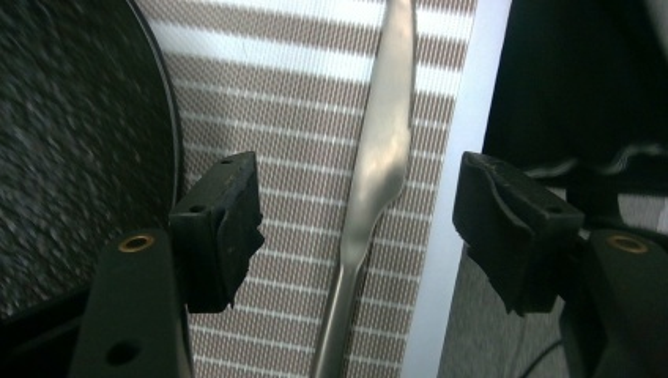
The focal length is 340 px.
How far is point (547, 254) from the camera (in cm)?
7.1
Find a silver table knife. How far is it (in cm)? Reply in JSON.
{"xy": [378, 158], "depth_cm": 13.6}
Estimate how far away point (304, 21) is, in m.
0.137
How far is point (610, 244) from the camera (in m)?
0.065
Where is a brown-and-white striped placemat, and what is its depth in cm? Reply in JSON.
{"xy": [300, 95], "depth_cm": 13.8}
